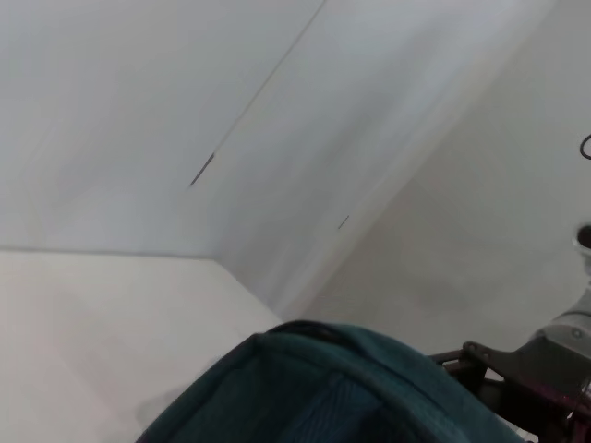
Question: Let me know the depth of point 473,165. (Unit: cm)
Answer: 160.9cm.

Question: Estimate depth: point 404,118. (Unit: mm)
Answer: 1133mm.

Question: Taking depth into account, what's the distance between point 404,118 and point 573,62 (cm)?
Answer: 72.5cm.

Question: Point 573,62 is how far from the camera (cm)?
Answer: 155.1cm.

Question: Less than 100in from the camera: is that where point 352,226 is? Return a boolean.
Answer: True

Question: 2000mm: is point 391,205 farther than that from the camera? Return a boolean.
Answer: False

